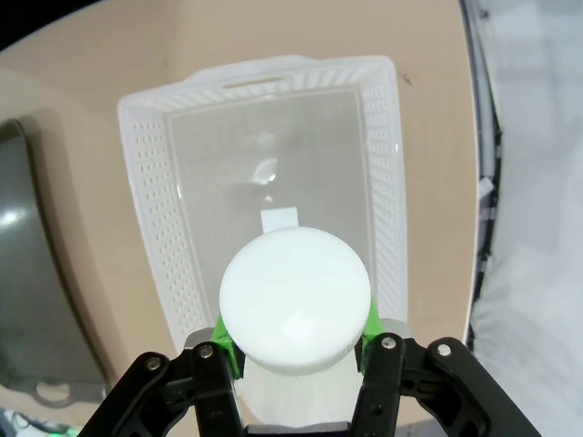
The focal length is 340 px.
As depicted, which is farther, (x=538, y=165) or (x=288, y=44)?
(x=538, y=165)

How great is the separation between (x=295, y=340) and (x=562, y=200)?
112.8 centimetres

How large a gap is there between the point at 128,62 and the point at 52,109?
4.24 inches

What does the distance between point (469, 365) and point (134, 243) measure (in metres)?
0.334

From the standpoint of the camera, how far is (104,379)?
354mm

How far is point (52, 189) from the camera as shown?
12.46 inches

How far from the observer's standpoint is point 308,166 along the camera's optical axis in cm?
31.5

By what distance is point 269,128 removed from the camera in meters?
0.305

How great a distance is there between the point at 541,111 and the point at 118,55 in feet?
3.797

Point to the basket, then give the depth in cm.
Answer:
(265, 75), 23.2 cm

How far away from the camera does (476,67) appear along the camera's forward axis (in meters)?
1.007

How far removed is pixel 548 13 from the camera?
69.8cm

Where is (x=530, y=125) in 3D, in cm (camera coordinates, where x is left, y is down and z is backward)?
(-80.5, -31.8, -90.5)

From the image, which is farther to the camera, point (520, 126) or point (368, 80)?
point (520, 126)

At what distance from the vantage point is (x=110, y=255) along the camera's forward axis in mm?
337

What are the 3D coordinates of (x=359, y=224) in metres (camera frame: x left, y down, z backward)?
(-0.068, 0.005, -0.330)

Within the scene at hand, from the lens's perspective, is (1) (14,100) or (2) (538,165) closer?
(1) (14,100)

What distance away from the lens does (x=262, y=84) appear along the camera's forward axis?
0.854 ft
